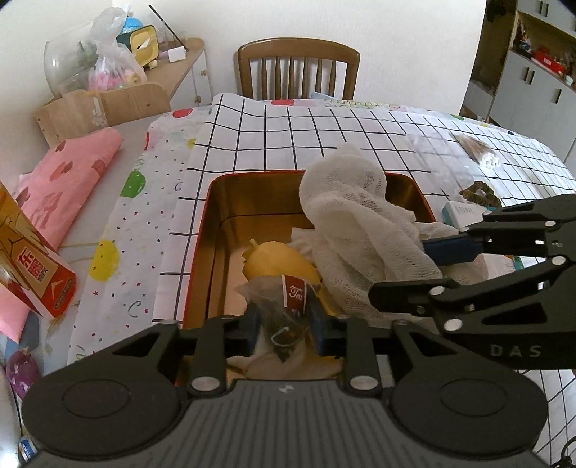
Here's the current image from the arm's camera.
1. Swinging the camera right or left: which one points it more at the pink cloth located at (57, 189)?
Left.
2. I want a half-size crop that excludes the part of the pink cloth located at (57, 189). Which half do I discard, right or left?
Left.
